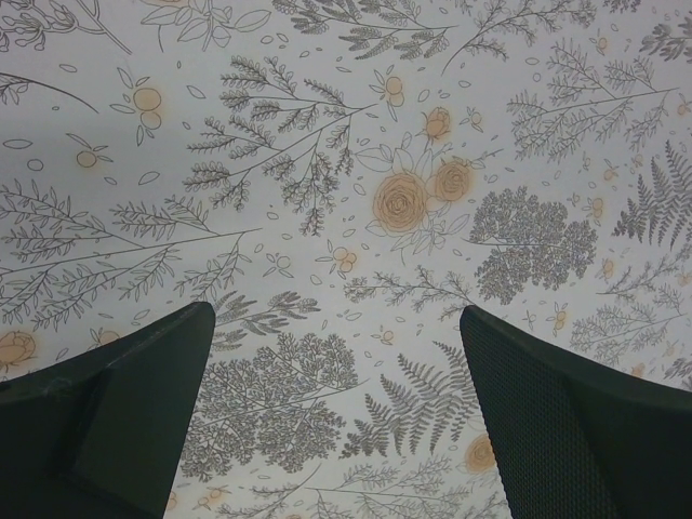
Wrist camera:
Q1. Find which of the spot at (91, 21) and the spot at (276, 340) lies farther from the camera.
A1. the spot at (276, 340)

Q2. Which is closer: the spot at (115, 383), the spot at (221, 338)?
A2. the spot at (115, 383)

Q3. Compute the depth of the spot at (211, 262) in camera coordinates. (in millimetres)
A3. 243 millimeters

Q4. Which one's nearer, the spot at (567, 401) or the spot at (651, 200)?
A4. the spot at (567, 401)

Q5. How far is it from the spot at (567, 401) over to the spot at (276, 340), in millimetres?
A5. 208 millimeters

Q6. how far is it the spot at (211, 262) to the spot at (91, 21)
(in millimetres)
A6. 129 millimeters

